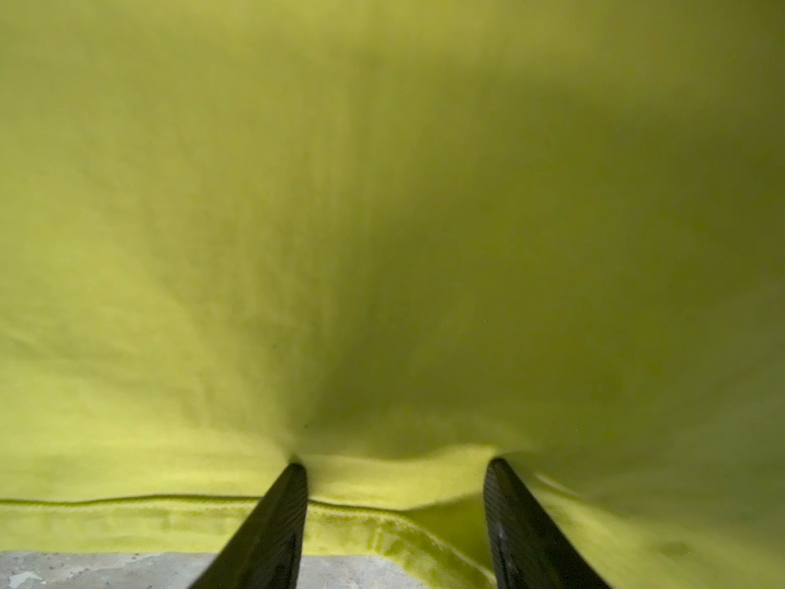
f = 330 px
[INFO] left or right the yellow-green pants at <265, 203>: Left
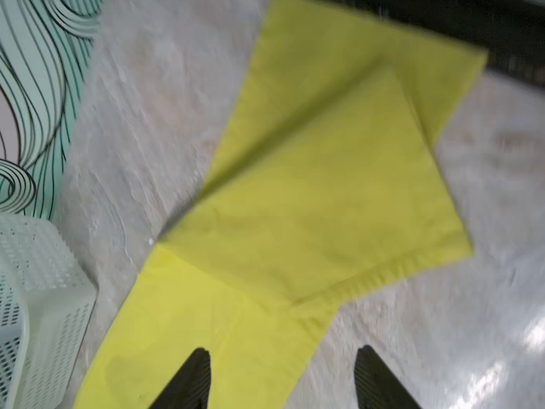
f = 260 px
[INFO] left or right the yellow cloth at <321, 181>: Right
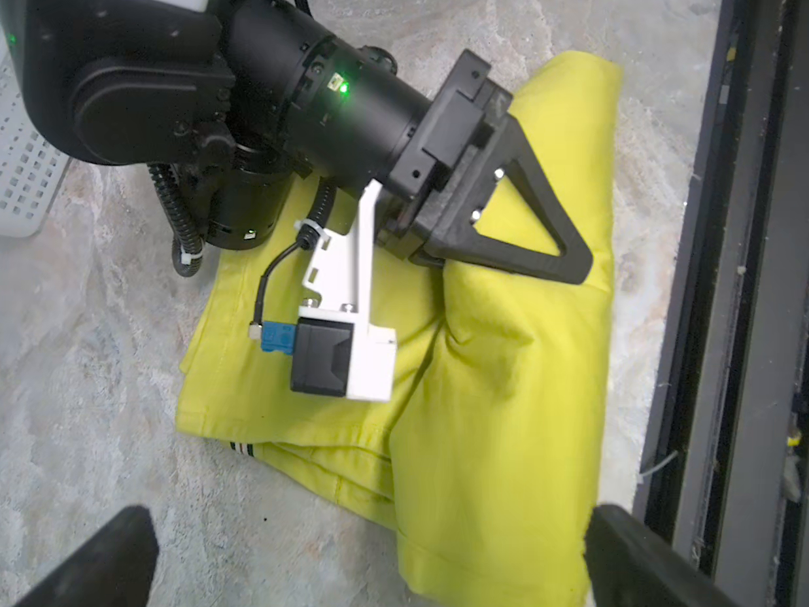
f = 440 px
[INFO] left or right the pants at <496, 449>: Right
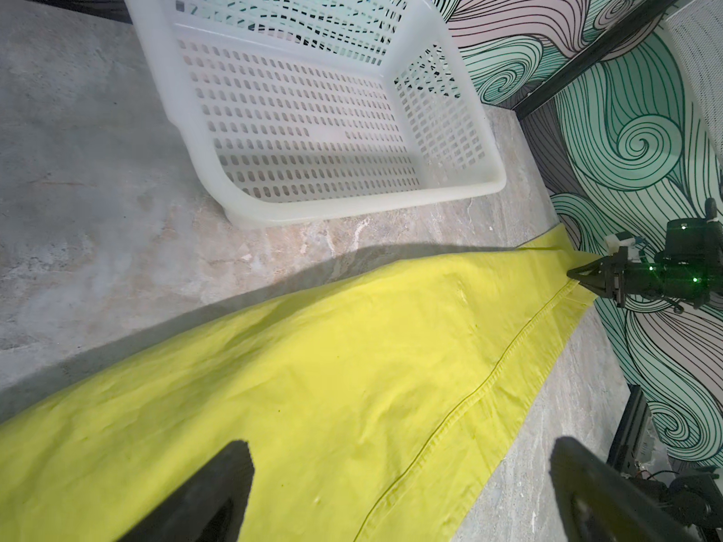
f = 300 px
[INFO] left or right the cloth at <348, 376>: Left
